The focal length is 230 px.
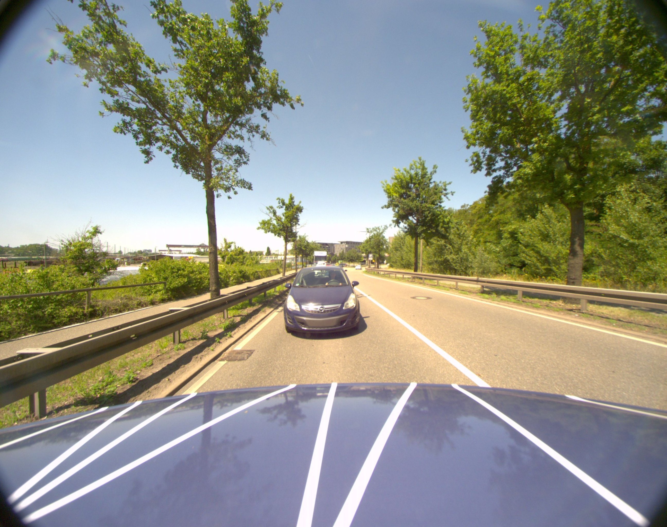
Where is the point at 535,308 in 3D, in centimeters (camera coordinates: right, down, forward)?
(620, 131, 725)

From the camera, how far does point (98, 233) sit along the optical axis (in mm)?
12739

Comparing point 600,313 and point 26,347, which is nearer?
point 26,347

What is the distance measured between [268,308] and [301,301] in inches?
141

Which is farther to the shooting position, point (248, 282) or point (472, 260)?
point (472, 260)

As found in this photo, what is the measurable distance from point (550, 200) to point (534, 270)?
492 inches

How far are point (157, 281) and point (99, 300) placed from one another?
1757mm

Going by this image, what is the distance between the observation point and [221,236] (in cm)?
2438

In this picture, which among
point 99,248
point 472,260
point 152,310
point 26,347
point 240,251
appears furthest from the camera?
point 240,251

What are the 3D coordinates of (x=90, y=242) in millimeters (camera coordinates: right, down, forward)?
(-13227, -1283, 12659)

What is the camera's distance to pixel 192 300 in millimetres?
10475

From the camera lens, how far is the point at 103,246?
1376 cm

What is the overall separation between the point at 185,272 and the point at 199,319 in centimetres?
768

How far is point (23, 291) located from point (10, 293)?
43 centimetres

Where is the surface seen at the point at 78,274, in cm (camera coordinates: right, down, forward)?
(-1339, 43, 1225)

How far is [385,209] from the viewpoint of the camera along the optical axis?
19.5 metres

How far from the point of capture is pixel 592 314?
6522 millimetres

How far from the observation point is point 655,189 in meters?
16.5

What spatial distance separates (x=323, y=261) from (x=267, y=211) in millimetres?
28702

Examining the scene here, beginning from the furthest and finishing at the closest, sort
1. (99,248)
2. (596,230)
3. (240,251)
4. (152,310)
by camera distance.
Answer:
1. (240,251)
2. (596,230)
3. (99,248)
4. (152,310)

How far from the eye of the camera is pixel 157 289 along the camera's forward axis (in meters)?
9.30

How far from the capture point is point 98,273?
13.5 metres

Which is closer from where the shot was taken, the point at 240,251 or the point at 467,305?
the point at 467,305
